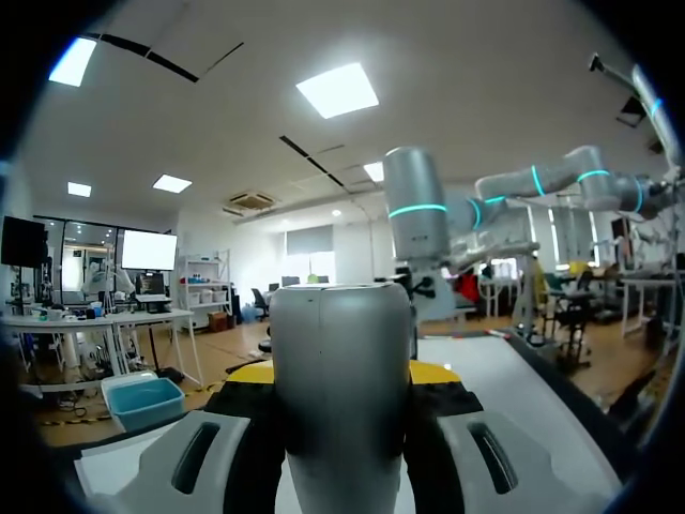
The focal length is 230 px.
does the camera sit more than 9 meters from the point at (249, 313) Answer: no
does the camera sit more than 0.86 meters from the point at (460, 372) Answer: no
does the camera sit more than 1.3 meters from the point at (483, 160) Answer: yes
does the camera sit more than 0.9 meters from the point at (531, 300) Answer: yes
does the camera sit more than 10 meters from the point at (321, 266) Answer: no
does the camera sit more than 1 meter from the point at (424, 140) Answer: yes
